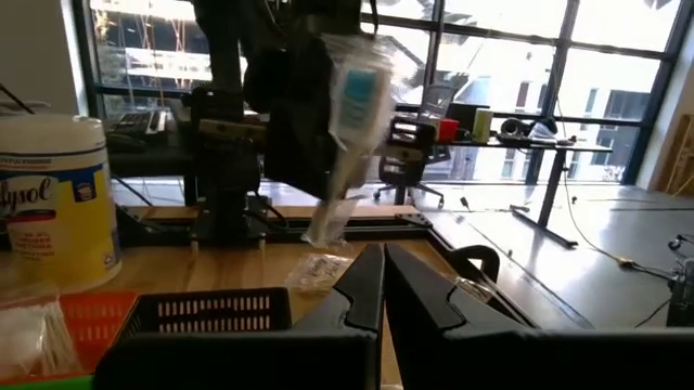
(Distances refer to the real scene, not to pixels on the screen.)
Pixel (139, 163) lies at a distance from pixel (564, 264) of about 2.65 m.
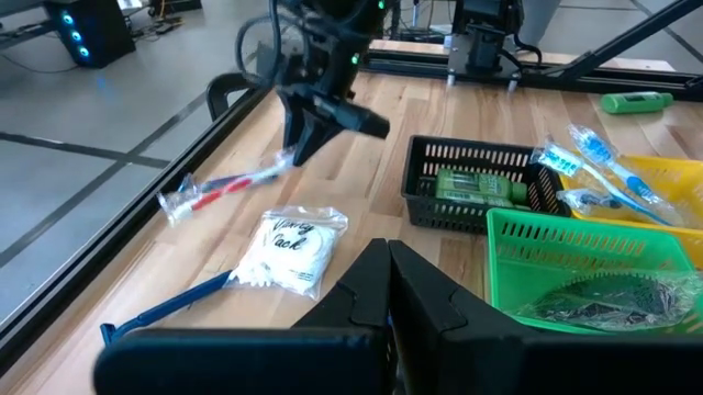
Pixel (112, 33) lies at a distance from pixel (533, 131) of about 3.70 m.
